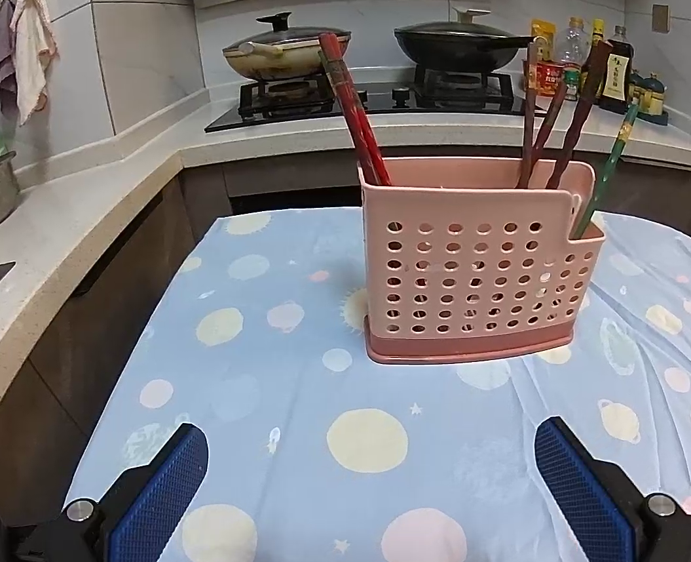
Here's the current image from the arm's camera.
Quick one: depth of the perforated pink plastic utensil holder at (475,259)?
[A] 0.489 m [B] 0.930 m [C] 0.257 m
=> C
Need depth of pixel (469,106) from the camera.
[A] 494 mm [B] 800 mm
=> B
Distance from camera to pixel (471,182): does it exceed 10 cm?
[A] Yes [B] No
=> A
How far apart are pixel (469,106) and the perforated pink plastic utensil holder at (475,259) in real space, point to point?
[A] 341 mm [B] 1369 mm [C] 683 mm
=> C
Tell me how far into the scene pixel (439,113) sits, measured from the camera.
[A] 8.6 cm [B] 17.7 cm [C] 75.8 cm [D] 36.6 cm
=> C
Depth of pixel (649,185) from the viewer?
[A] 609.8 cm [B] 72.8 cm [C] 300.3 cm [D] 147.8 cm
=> B
